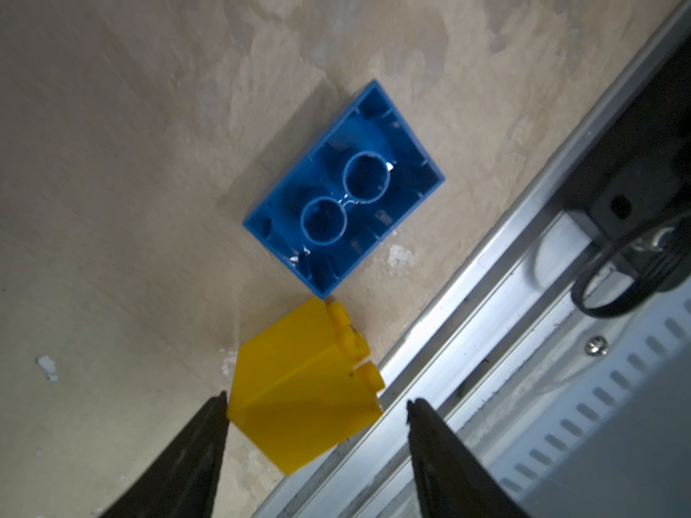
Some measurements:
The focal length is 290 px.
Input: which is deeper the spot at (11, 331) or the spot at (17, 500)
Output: The spot at (17, 500)
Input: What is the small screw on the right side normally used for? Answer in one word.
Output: Fastening
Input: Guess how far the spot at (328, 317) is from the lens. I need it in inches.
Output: Roughly 3.8 inches
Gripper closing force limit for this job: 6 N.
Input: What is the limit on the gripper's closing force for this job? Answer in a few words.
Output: 6 N
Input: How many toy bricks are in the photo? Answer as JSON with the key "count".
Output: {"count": 2}
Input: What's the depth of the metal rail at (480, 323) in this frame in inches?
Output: Roughly 5.1 inches
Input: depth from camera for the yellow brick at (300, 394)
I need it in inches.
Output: Roughly 3.4 inches
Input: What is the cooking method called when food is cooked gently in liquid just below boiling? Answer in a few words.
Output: Simmering
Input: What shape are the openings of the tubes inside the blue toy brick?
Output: The openings of the tubes are round.
